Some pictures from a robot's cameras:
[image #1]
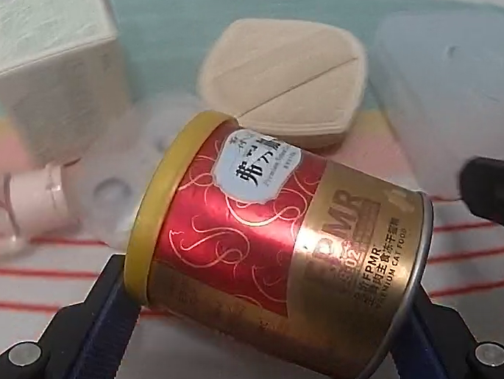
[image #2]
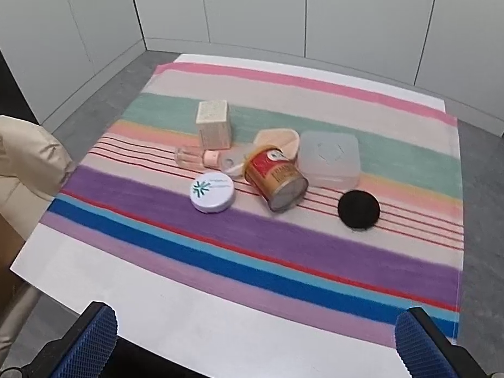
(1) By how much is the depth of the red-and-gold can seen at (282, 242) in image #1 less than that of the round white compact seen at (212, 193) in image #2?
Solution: 316 millimetres
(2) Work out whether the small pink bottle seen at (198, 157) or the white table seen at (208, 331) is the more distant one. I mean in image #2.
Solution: The small pink bottle
